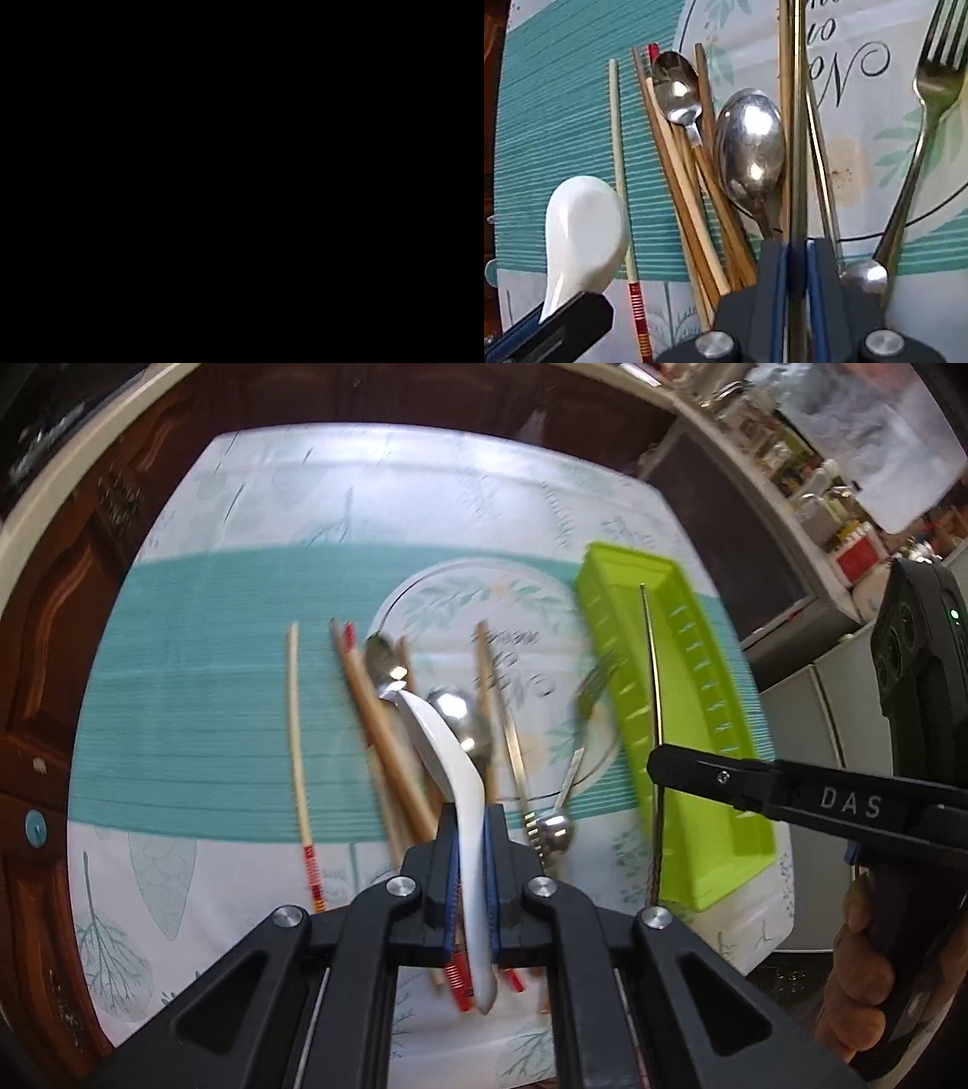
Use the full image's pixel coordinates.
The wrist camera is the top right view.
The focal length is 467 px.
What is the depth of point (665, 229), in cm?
25.9
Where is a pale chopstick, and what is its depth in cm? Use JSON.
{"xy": [618, 139], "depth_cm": 28.7}
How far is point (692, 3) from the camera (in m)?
0.28
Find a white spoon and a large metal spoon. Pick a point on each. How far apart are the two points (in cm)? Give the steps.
White spoon: pixel (584, 239), depth ≈ 16.1 cm
Large metal spoon: pixel (750, 147), depth ≈ 22.5 cm
Offset across the image ≈ 6.8 cm
Depth offset = 22.5 − 16.1 = 6.4 cm
Straight-line distance = √(offset across the image² + depth offset²) = √(6.8² + 6.4²) = 9.3 cm
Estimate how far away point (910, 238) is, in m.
0.19
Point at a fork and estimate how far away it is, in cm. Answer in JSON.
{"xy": [933, 94], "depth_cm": 19.5}
